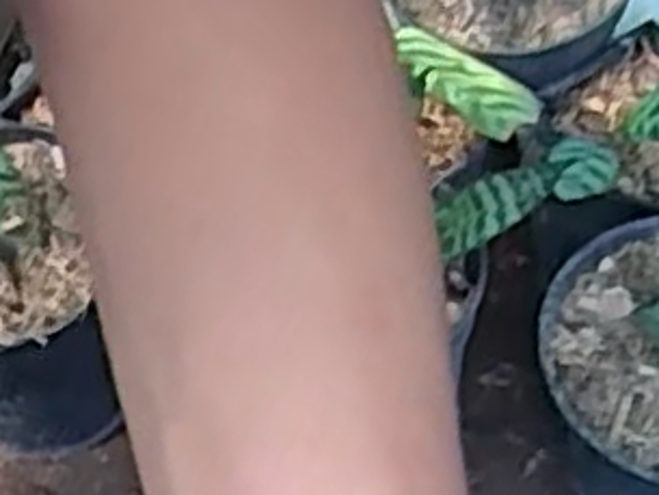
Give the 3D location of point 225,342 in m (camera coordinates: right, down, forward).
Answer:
(-0.018, 0.017, 0.235)

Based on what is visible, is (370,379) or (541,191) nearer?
(370,379)

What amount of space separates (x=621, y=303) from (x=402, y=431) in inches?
11.98

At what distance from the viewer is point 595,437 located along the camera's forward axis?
473mm

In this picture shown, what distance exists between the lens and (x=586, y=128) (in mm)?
630

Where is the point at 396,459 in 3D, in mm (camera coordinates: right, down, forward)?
(12, 36, 226)

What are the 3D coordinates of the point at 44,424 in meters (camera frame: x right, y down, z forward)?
(-0.122, 0.076, 0.580)

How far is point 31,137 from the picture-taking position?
1.885ft

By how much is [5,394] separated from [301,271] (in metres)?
0.335

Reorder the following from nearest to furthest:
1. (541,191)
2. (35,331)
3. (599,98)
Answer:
(541,191) < (35,331) < (599,98)

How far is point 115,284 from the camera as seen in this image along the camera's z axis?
0.838ft

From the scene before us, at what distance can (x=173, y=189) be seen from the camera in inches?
9.71

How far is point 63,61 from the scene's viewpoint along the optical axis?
24.9 centimetres

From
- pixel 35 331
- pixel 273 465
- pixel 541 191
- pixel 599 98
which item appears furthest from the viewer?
pixel 599 98

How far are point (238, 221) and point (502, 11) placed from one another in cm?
38.6

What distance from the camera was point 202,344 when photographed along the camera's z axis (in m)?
0.237

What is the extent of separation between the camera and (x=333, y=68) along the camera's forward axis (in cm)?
25.2

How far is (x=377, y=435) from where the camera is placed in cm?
22.7

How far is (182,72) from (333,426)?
71mm

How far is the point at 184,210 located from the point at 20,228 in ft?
0.987

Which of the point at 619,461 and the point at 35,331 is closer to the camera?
the point at 619,461

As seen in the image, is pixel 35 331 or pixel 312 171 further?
pixel 35 331
